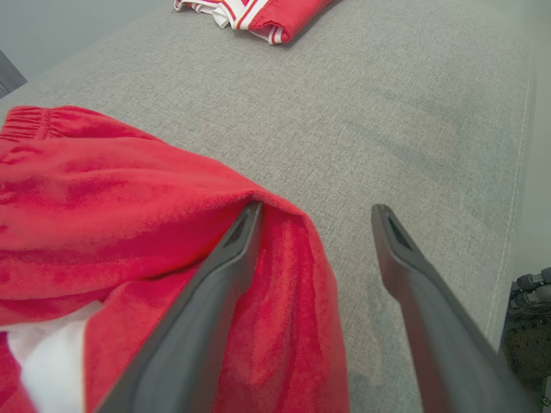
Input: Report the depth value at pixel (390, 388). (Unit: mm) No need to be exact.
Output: 128mm
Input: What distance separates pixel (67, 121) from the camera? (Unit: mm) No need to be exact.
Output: 152mm
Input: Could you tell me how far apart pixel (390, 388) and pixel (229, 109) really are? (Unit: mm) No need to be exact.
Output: 205mm
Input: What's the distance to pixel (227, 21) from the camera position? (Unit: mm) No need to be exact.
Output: 292mm
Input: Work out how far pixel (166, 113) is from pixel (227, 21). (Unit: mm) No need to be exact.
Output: 147mm
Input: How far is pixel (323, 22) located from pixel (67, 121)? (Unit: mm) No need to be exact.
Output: 262mm
